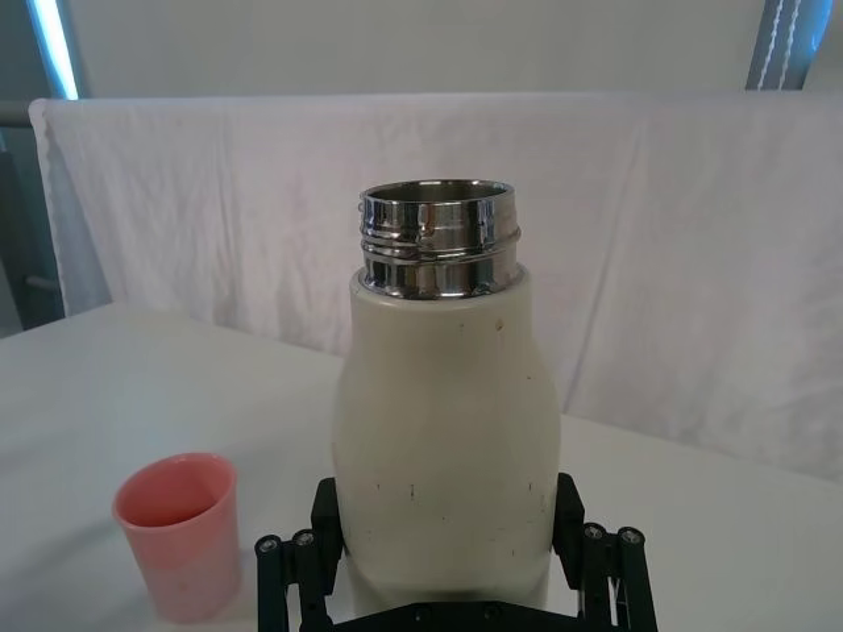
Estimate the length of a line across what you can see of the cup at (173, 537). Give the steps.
True size ≈ 5.8 cm
Opposite edges: (128, 540), (236, 535)
Apparent size = √((236 − 128)² + (540 − 535)²) = 108 px
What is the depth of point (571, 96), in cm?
50.1
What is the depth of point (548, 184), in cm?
52.4
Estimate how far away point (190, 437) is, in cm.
49.6
